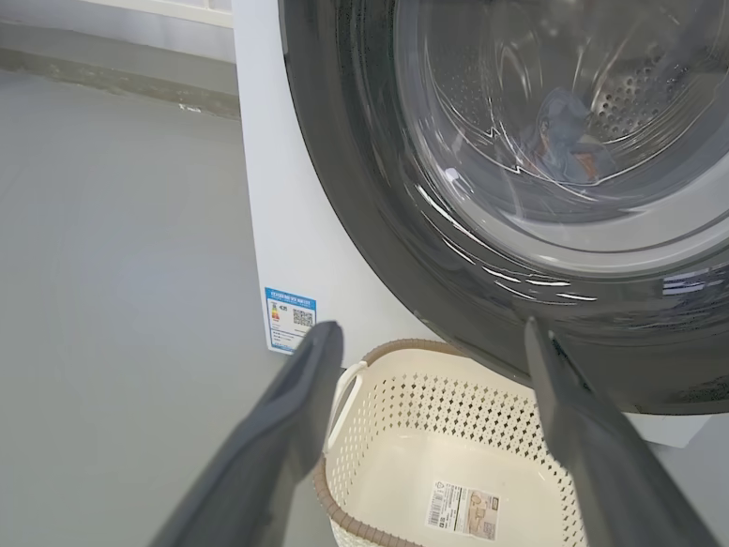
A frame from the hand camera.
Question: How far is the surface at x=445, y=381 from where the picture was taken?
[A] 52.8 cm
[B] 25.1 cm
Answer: A

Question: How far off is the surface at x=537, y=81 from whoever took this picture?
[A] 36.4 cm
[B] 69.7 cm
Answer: A

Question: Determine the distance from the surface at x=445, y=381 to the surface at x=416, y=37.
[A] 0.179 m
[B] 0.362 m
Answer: B

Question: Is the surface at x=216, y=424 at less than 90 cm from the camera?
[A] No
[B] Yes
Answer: B

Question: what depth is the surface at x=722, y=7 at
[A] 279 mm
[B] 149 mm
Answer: A

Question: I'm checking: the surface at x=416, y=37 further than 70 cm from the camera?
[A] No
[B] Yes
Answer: A

